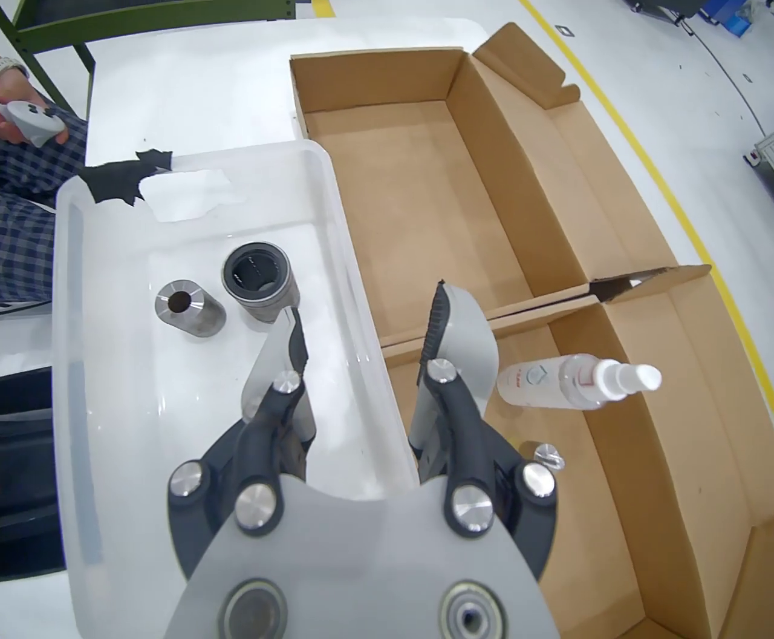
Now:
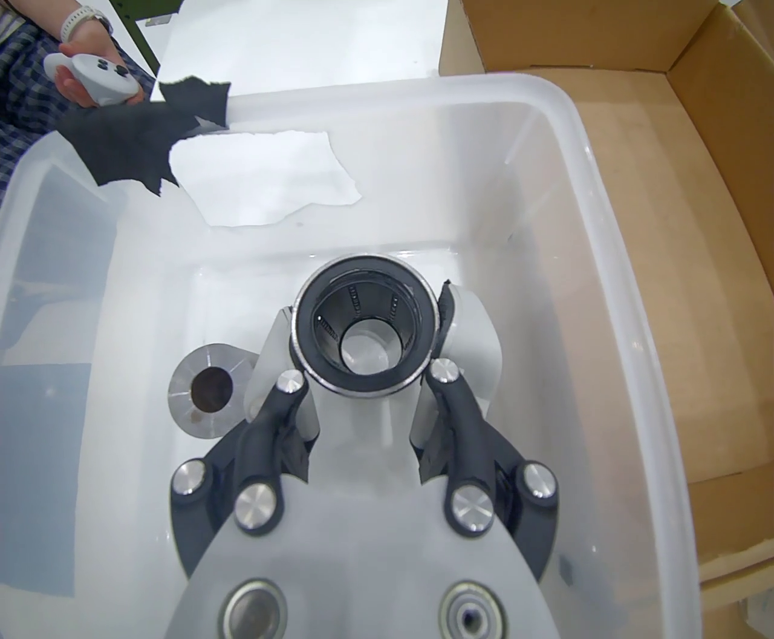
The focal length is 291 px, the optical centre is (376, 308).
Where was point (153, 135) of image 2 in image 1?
[132, 176]
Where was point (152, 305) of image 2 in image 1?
[120, 279]
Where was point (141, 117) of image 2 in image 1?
[127, 168]
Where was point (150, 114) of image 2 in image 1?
[132, 166]
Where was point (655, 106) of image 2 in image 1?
[434, 124]
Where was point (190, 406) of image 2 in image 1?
[169, 312]
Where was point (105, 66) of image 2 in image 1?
[35, 110]
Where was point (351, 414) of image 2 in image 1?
[262, 320]
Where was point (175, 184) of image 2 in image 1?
[142, 199]
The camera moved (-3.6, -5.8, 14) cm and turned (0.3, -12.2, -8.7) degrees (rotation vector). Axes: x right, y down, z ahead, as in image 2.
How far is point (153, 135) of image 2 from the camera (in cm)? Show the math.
Match in image 1: (132, 176)
Lens distortion: too large to triangulate
Depth by eye ≈ 10.1 cm
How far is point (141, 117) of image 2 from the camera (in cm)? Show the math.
Match in image 1: (127, 168)
Lens distortion: too large to triangulate
Depth by eye ≈ 9.4 cm
